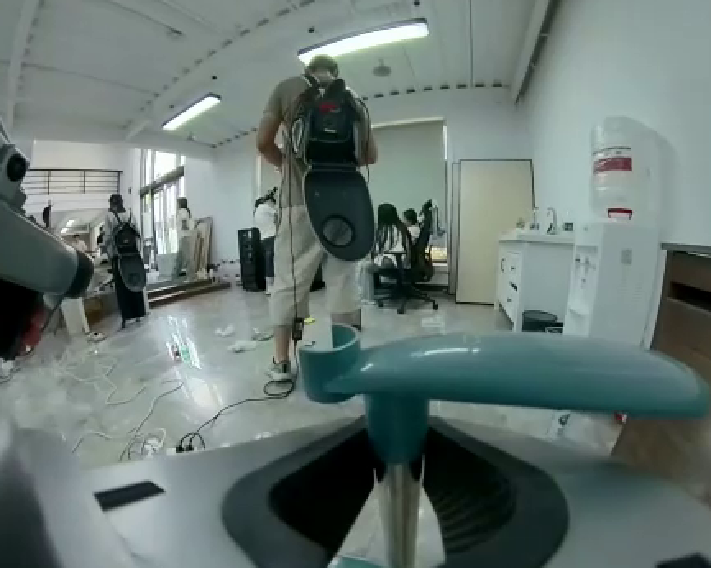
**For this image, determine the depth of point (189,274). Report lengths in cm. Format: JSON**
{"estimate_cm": 484.8}

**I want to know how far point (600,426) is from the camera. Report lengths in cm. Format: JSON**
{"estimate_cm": 66.2}

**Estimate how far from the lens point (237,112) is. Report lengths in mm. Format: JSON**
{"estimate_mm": 3501}

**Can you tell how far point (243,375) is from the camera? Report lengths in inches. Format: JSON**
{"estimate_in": 59.3}

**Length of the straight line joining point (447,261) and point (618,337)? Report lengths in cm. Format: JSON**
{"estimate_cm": 293.0}

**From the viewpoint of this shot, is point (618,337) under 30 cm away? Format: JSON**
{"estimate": false}

